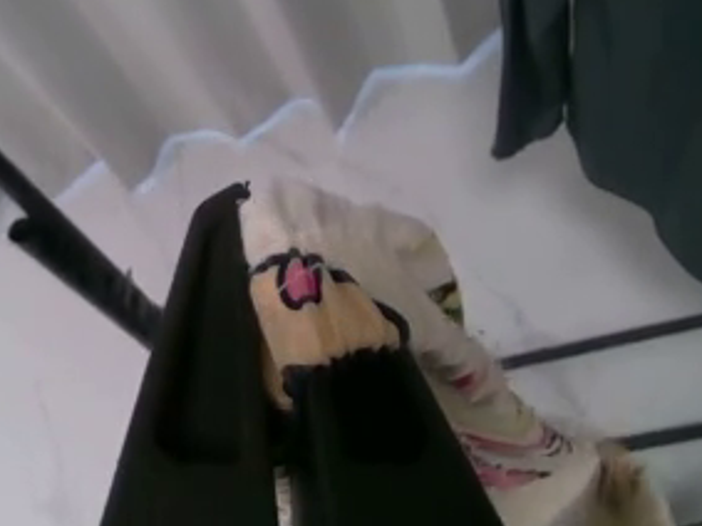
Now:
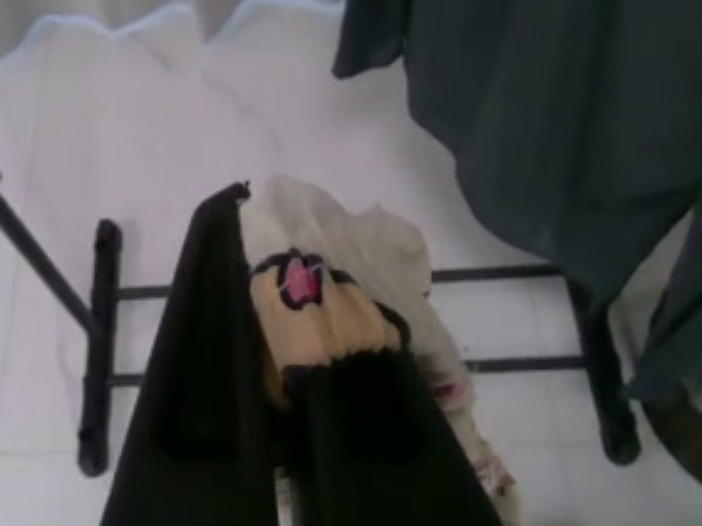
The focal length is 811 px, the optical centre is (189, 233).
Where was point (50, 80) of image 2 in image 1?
[189, 199]
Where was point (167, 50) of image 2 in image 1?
[298, 147]
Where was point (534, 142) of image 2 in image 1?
out of view
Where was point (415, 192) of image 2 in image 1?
[596, 243]
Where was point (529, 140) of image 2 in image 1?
out of view
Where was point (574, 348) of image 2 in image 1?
out of view
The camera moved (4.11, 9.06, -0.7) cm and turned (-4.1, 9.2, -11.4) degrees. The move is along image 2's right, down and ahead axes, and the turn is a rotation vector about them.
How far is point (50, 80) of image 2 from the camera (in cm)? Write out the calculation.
In image 1: (189, 199)
Lens distortion: small
Without the rotation = (189, 199) rotated by (4.1, -9.2, 11.4) degrees = (71, 128)
Parallax in y = 128 - 80 = 48 px
Pixels from centre = 128 - 233 = -105 px
Depth = (focal length × move down - pixels from centre × move ahead) / parallax = (811 × 9.06 - (-105) × (-0.7)) / 48 = (7347.66 - 73.5) / 48 = 7274.16 / 48 = 151.5 cm
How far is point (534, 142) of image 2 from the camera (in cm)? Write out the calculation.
In image 1: out of view, so can't triangulate
Estimated depth ≈ 72.7 cm
